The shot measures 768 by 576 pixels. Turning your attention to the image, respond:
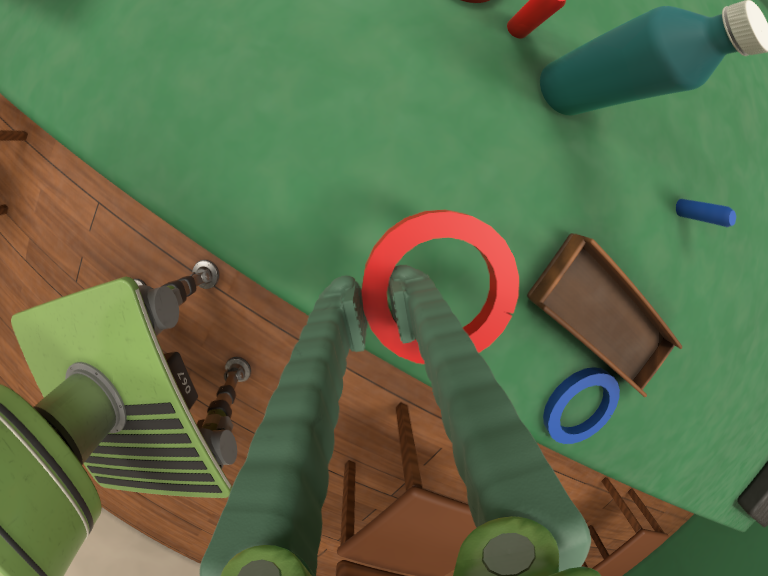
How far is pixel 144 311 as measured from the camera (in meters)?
0.572

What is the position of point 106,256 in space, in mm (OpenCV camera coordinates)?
(-1031, -117, 1021)

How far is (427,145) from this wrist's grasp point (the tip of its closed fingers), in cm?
14.8

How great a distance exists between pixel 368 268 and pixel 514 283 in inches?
3.85

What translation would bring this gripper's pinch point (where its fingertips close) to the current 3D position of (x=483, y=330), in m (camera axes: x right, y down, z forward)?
(0.073, 0.020, 0.001)

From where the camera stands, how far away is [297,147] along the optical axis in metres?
0.281

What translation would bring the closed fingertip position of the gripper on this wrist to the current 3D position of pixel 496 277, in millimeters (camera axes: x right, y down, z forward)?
(79, -16, -10)

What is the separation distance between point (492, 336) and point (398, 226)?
0.101 meters

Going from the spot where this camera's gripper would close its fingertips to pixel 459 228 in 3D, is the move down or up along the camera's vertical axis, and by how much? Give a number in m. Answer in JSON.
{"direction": "up", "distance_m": 0.047}

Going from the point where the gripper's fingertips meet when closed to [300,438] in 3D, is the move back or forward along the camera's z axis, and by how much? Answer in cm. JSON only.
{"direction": "back", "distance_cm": 13.9}

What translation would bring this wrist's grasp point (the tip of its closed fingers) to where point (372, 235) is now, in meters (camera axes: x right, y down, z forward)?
(-0.006, -0.056, 0.073)

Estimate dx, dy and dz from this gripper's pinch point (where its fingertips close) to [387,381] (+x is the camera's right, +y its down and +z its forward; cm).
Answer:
(1.7, 31.9, 97.5)

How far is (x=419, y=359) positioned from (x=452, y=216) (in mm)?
99

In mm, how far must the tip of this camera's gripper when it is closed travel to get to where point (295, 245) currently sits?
114

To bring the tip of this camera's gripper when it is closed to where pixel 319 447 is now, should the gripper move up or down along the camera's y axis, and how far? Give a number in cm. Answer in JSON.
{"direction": "down", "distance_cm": 4.3}

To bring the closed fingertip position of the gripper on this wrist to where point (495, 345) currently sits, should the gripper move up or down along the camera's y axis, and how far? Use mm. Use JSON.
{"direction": "down", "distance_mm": 49}

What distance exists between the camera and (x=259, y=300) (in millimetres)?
1100

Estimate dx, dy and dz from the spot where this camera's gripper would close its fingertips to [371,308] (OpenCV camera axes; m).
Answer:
(-0.004, 0.004, -0.007)

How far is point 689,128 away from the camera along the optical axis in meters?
0.280

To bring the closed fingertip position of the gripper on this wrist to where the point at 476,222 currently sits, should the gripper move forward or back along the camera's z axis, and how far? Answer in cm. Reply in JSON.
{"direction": "back", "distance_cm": 2.1}
